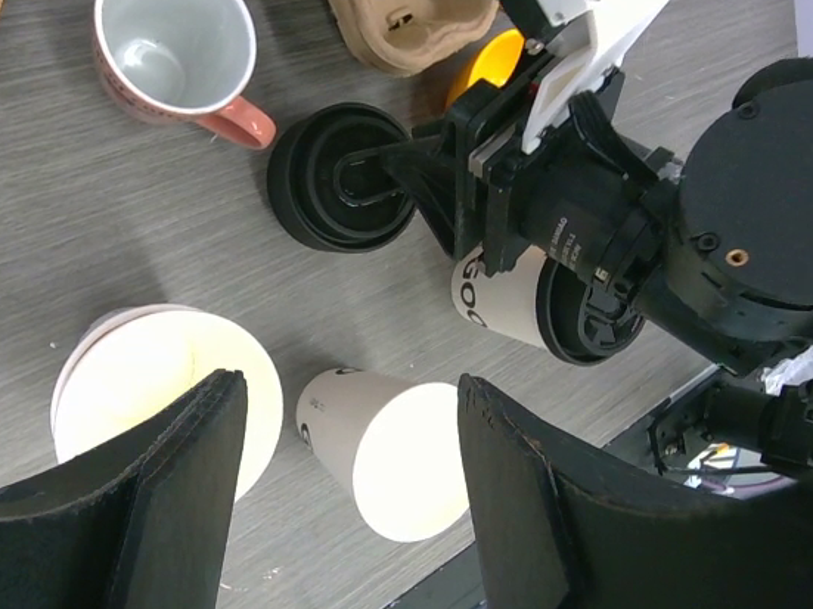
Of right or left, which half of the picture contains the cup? left
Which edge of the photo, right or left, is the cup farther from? right
